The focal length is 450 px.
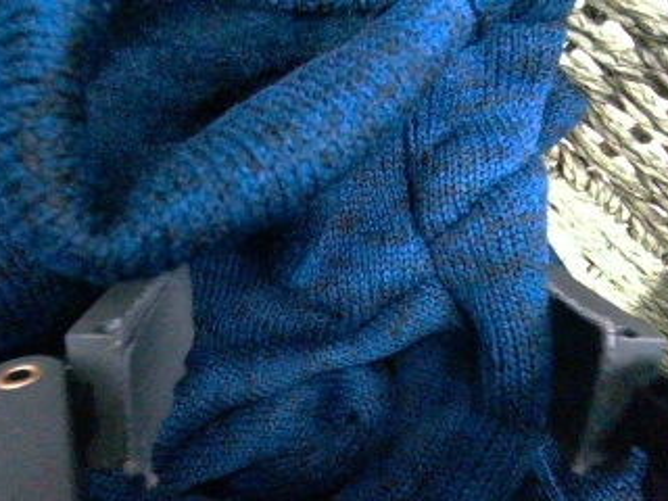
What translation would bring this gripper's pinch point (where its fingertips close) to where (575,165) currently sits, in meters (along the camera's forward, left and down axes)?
(0.021, -0.068, -0.032)

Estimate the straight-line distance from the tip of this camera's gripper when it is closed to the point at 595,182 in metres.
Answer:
0.08

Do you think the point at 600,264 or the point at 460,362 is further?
the point at 600,264

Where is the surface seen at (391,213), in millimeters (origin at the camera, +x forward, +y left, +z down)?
(88, -11, -7)

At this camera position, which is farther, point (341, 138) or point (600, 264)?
point (600, 264)

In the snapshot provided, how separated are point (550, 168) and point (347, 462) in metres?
0.10

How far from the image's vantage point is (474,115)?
0.09 metres

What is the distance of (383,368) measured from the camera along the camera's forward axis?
3.75 inches

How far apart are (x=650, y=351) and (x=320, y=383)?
5.6 centimetres

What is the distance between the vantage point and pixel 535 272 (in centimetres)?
8.3

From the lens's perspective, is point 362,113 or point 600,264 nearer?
point 362,113

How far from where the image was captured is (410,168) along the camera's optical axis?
3.45 inches

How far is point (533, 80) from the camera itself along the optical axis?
0.275 feet

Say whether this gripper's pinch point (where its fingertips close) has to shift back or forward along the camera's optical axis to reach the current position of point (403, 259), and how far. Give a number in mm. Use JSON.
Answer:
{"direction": "back", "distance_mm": 27}

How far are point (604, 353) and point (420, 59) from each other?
0.06m

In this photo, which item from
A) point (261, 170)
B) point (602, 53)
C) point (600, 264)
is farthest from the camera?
point (600, 264)

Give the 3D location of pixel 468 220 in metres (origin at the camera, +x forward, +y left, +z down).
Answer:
(0.084, -0.024, -0.006)

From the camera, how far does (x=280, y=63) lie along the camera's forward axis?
9.0cm

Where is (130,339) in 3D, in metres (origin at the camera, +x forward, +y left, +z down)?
(0.066, 0.031, 0.013)

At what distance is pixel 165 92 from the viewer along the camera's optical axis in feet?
0.29

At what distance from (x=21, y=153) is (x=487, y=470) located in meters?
0.10

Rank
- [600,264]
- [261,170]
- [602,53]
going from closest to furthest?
[261,170] < [602,53] < [600,264]

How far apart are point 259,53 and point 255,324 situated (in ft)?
0.18

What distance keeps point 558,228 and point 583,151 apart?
0.075ft

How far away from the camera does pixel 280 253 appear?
89mm

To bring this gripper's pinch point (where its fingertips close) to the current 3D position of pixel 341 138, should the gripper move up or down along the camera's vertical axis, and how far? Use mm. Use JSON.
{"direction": "up", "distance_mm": 27}

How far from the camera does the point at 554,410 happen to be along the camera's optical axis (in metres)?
0.08
